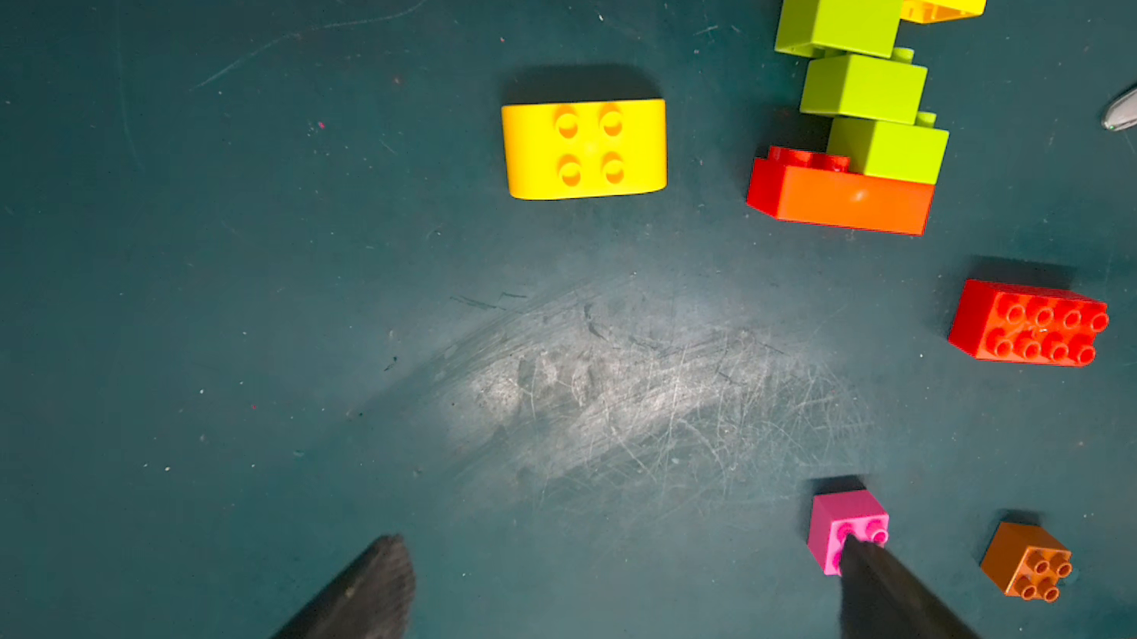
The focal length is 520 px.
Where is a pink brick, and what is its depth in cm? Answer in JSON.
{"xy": [845, 514], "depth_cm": 26.2}
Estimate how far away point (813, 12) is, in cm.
18.2
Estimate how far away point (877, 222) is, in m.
0.203
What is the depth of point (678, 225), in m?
0.223
